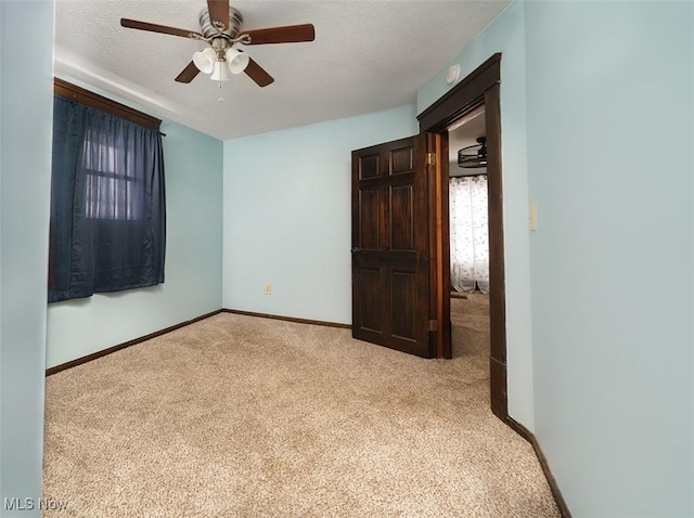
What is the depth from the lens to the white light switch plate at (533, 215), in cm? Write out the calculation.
Edges: (533, 202), (533, 231)
Actual size across the view ≈ 13.3 cm
Size in pixels = 231 − 202 = 29 px
Focal length ≈ 290 px
Depth = focal length × actual size ÷ size in pixels = 290 × 13.3 ÷ 29 = 133.0 cm
